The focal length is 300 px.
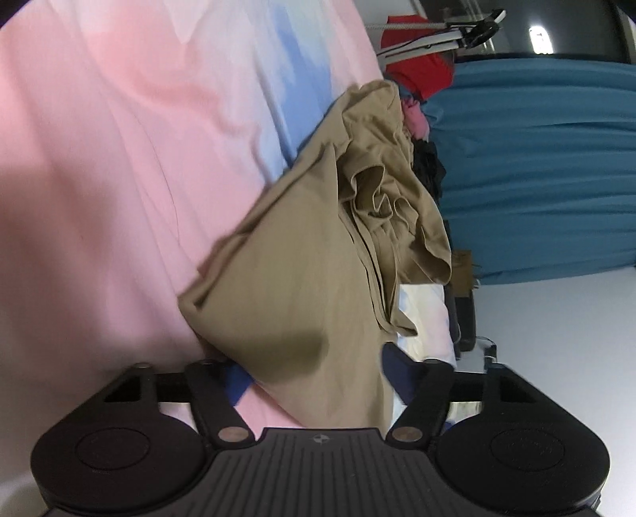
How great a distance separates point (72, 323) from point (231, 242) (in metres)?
0.085

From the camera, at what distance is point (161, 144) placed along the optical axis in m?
0.109

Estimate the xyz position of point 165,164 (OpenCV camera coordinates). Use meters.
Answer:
(-0.071, -0.049, 0.112)

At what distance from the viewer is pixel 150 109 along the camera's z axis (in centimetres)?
10.3

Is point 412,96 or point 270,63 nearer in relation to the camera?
point 270,63

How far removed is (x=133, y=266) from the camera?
9.4 cm

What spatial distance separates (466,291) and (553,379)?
0.852 meters

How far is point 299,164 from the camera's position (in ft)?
0.634

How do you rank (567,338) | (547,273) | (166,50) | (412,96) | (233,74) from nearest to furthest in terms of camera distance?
(166,50) → (233,74) → (412,96) → (567,338) → (547,273)

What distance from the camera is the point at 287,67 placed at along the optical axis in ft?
0.695

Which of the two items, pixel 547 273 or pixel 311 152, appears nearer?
pixel 311 152

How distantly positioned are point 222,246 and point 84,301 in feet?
0.242

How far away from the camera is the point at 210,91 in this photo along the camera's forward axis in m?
0.136

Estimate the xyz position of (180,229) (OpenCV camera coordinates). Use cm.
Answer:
(-6.3, -1.9, 11.8)

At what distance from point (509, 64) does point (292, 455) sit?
1.697 m

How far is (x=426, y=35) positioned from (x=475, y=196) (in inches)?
44.02

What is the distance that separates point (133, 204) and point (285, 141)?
0.424 ft

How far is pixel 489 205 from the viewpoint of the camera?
164.3 centimetres

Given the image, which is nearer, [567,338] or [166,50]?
[166,50]

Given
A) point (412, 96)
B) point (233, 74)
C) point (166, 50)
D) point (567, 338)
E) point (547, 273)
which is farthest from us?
point (547, 273)

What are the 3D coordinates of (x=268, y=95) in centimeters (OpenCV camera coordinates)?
(-4.2, -13.1, 18.6)

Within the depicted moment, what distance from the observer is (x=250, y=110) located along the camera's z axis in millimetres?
166

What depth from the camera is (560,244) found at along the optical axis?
5.271 feet
